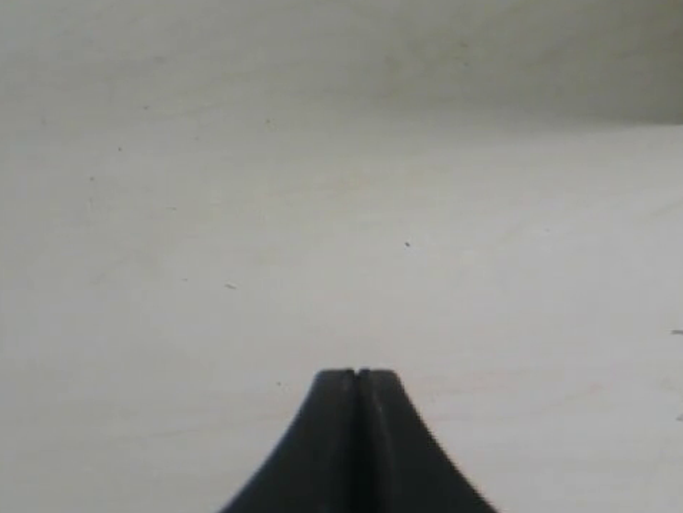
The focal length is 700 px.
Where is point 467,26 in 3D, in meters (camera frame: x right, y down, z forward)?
(0.040, -0.074, 0.223)

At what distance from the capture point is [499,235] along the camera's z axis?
0.793ft

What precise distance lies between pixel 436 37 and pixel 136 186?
0.117 meters

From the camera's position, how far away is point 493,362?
0.840ft

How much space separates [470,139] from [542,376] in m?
0.090

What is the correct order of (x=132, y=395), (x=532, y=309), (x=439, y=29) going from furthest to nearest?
(x=132, y=395) → (x=532, y=309) → (x=439, y=29)

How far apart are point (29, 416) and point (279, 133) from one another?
15.6 centimetres

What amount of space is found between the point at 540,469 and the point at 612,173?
0.374ft

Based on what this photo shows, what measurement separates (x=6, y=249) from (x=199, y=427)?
3.92 inches

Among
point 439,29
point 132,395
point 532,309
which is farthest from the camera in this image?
point 132,395

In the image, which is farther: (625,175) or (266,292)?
(266,292)

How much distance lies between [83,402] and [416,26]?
0.630ft

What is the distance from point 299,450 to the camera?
0.089 metres

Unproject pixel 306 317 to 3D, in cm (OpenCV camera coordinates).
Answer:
(-1.3, 2.3, 26.1)

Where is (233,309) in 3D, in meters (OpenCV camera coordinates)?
(-0.040, 0.020, 0.264)

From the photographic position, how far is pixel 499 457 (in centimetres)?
26.7

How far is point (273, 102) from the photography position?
0.238 meters

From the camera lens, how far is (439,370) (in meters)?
0.260

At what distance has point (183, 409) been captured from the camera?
0.916 feet

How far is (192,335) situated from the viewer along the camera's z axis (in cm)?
26.9

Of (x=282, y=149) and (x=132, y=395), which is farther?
(x=132, y=395)

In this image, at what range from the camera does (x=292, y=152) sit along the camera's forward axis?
243mm

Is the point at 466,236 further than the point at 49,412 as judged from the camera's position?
No
